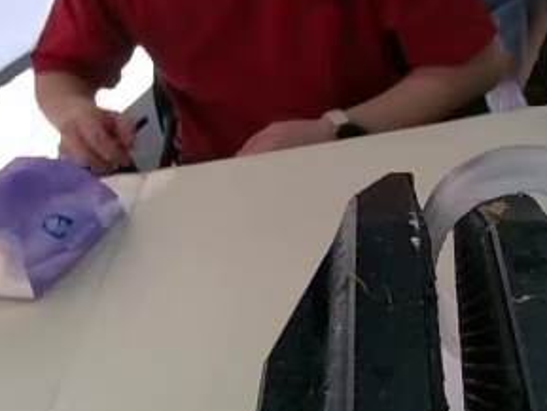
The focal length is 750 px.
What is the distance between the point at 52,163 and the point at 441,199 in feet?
1.992

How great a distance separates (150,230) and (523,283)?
0.611 m

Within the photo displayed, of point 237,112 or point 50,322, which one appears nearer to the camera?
point 50,322

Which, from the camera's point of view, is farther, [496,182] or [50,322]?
[50,322]

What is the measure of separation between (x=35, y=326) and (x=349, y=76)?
0.516 m

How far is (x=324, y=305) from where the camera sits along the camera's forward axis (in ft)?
0.248

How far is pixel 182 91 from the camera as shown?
3.336ft

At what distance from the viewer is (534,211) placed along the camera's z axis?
81 mm

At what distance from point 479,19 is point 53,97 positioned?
22.39 inches

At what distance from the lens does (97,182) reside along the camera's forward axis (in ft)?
2.209

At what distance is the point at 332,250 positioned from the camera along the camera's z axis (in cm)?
8.2

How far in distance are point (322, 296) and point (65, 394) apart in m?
0.459

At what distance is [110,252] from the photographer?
0.646 meters

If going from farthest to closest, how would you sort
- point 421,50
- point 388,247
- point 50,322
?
point 421,50
point 50,322
point 388,247

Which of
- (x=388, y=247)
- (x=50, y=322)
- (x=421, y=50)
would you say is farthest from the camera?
(x=421, y=50)

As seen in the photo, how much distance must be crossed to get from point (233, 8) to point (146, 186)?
289 mm

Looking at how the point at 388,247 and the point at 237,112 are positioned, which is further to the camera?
the point at 237,112

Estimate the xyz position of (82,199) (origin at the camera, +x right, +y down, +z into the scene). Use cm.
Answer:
(-15.9, -0.6, 65.4)

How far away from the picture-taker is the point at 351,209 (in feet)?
0.276

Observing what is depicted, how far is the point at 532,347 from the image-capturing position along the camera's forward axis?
66mm

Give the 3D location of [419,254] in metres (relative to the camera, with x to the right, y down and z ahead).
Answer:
(0.015, 0.005, 0.076)

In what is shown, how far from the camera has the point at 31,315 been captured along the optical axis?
1.927 feet

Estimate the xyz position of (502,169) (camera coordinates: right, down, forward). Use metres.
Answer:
(0.029, -0.004, 0.091)
